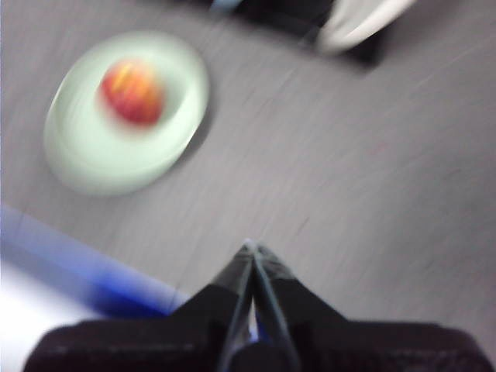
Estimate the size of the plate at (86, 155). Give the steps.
Physical size ~ 26.3 cm
Edges: (78, 190), (171, 35)
Apparent size = sqrt((171 - 78)**2 + (190 - 35)**2) = 181 px
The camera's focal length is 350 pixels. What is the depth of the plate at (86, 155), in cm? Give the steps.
Distance from the camera = focal length * physical size / apparent size = 350 * 26.3 / 181 = 50.9 cm
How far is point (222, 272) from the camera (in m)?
0.105
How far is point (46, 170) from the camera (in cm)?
45.8
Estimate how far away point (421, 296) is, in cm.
37.9
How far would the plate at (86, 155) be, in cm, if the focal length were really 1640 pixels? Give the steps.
Distance from the camera = focal length * physical size / apparent size = 1640 * 26.3 / 181 = 238.3 cm
